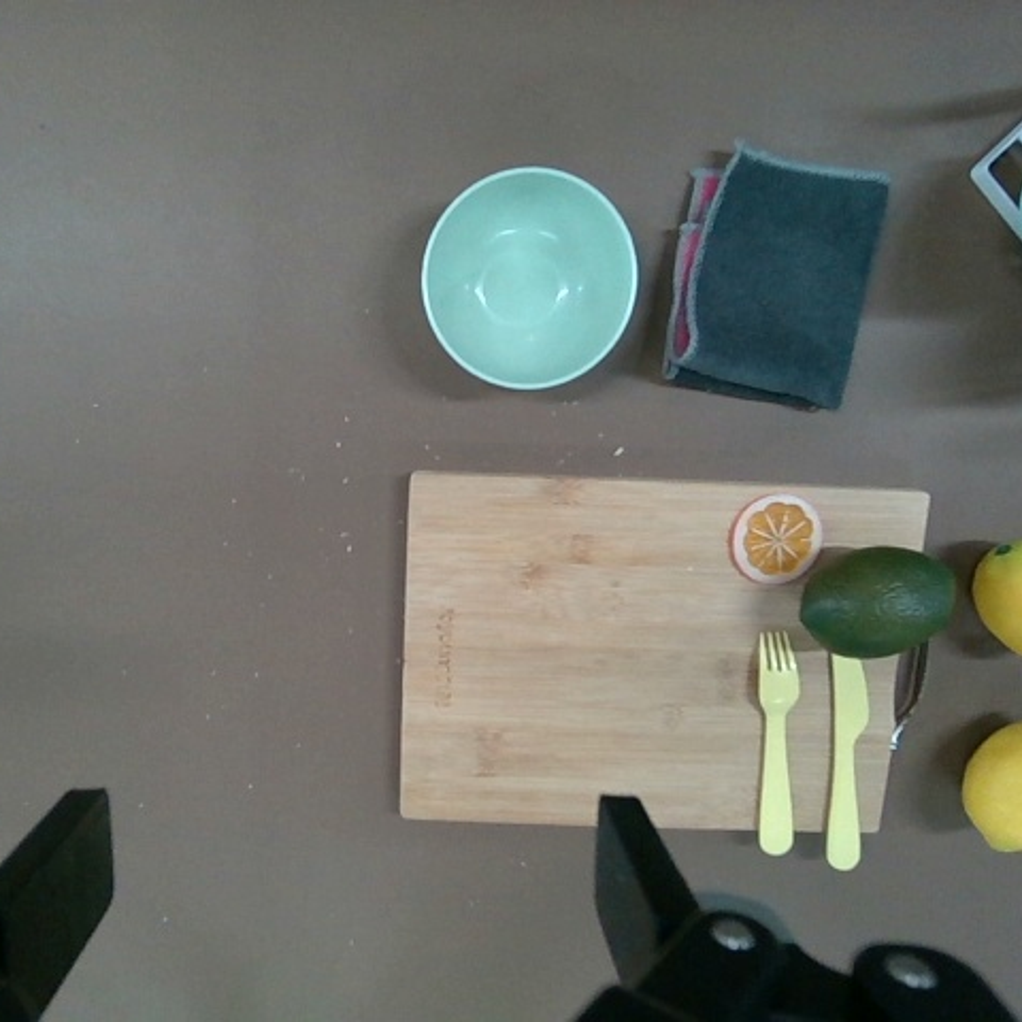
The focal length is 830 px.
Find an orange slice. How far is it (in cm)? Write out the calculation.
Position in the image: (778, 531)
Endpoints: (731, 538), (820, 538)
Apparent size = 820 - 731 = 89 px
Physical size ≈ 5.6 cm
Distance = focal length * physical size / apparent size = 830 * 5.6 / 89 = 52.2 cm
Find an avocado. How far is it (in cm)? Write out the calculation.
Position in the image: (876, 601)
Endpoints: (878, 546), (878, 656)
Apparent size = 656 - 546 = 110 px
Physical size ≈ 6.5 cm
Distance = focal length * physical size / apparent size = 830 * 6.5 / 110 = 49.0 cm
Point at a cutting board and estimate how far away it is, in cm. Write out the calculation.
Position in the image: (584, 618)
Endpoints: (657, 825), (669, 482)
Apparent size = sqrt((669 - 657)^2 + (825 - 482)^2) = 343 px
Physical size ≈ 23.6 cm
Distance = focal length * physical size / apparent size = 830 * 23.6 / 343 = 57.1 cm
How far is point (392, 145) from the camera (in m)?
0.496
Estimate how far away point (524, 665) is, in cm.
54.1
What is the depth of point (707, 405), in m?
0.521
